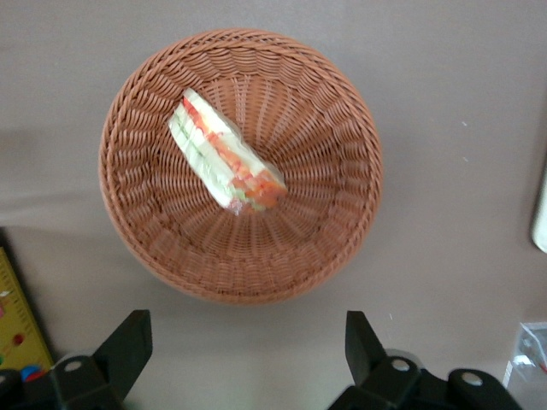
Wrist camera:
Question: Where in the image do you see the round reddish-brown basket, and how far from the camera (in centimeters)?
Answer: [342, 247], 37.1 cm

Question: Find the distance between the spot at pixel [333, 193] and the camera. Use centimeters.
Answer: I'd estimate 39.0 cm.

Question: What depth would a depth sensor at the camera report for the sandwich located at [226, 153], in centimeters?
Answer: 28.7 cm or so.

